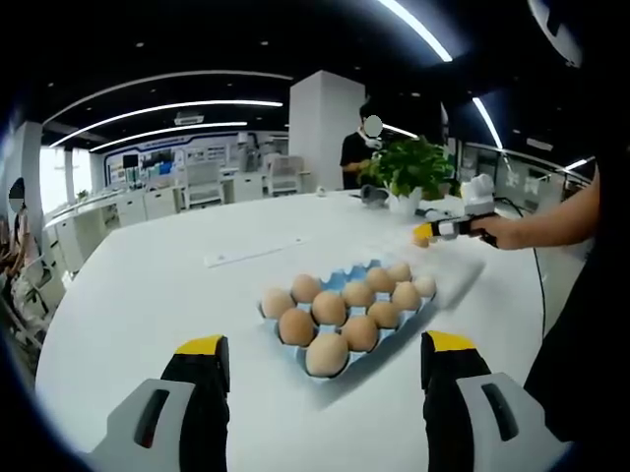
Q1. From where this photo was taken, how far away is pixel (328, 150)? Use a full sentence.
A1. Pixel (328, 150) sits 3.115 m from the camera.

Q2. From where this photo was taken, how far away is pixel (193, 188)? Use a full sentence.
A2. Pixel (193, 188) sits 2.016 m from the camera.

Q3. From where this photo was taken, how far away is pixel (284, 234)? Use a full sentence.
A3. Pixel (284, 234) sits 0.578 m from the camera.

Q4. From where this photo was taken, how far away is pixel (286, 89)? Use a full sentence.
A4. Pixel (286, 89) sits 3.823 m from the camera.

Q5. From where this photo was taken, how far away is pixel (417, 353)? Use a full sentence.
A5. Pixel (417, 353) sits 0.211 m from the camera.

